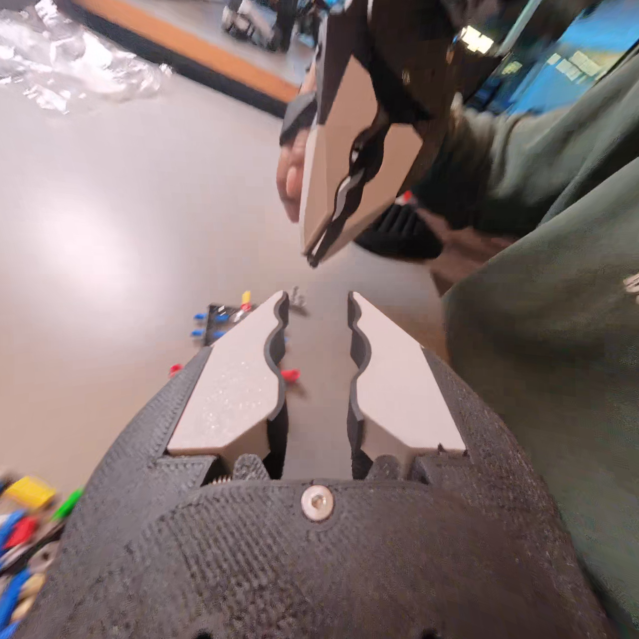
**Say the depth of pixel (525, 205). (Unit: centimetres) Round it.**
31 cm, roughly.

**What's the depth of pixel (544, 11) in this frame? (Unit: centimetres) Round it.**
Around 372 cm.

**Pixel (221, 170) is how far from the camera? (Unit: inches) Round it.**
I'd estimate 14 in.

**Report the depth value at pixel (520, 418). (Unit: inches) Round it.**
Somewhere near 8 in.

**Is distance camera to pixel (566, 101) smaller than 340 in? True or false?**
true

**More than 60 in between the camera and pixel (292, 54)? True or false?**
false

